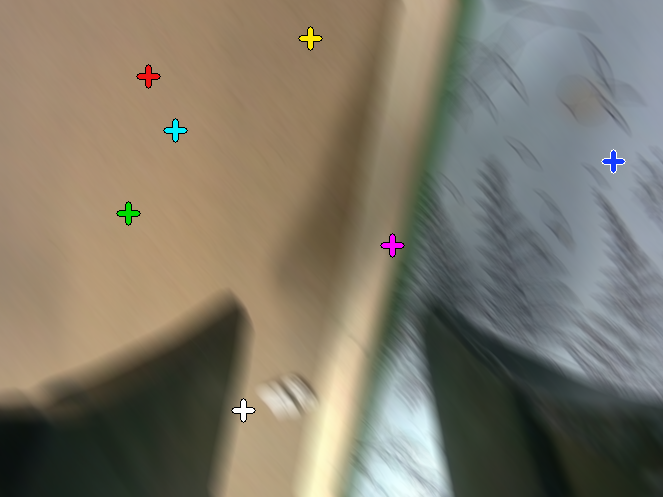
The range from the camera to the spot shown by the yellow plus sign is 5 inches.
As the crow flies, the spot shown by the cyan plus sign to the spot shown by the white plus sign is 5 inches.
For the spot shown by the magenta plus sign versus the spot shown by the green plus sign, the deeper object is the spot shown by the green plus sign.
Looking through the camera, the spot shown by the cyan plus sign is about 7 inches away.
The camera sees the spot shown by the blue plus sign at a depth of 5 inches.
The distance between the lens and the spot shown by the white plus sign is 8 inches.
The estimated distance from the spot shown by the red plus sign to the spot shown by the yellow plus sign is 3 inches.
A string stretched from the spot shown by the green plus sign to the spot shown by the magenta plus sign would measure 5 inches.
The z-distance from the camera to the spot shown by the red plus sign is 7 inches.
